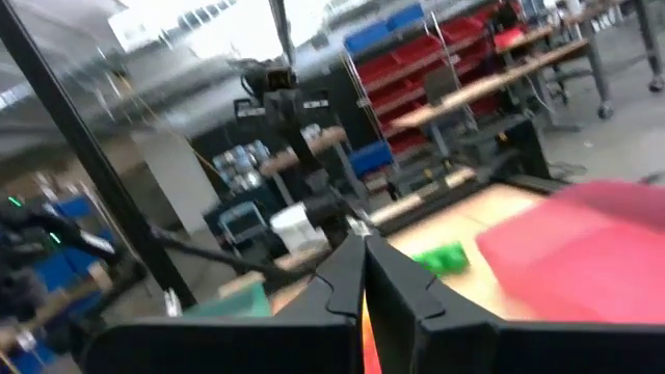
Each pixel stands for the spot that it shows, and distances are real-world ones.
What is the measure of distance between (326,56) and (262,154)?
5.487ft

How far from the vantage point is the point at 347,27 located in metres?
3.751

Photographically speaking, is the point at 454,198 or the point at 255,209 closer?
the point at 454,198

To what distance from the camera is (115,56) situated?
3.691 metres

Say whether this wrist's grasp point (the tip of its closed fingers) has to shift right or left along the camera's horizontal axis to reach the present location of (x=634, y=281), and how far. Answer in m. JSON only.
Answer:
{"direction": "right", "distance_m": 0.307}

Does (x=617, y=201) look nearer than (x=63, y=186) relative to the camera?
Yes

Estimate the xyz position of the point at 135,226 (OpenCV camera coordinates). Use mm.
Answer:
(-387, 75, 661)

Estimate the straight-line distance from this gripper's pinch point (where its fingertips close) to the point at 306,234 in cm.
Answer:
229.3

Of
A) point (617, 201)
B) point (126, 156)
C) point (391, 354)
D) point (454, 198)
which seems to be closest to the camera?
point (391, 354)

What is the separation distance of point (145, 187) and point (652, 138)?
16.175ft

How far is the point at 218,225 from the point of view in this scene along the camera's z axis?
8.617ft

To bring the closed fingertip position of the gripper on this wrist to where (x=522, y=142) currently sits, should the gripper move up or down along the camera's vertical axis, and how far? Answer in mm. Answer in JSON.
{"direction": "up", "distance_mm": 351}

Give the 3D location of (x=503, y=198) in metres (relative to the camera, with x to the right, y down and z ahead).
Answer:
(0.336, 0.020, 0.657)

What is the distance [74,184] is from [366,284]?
4.503 metres

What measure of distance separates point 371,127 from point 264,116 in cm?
332.2

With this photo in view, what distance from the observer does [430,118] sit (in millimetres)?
2858

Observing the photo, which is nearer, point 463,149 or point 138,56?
point 463,149

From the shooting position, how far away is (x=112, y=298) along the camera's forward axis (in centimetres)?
75.8

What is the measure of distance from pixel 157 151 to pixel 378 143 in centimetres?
269.4

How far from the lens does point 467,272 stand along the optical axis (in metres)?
0.492

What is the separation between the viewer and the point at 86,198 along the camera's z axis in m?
3.579

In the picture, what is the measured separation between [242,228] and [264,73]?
2.099 meters

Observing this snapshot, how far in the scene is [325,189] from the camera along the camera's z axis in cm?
74.5

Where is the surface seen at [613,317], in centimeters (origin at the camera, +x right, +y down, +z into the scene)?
(27.3, 12.5, 32.4)

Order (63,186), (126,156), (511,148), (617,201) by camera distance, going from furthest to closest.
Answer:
(126,156) → (63,186) → (511,148) → (617,201)

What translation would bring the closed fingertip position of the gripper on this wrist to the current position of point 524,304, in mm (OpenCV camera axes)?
(212, 116, 277)

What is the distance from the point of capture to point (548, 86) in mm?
3419
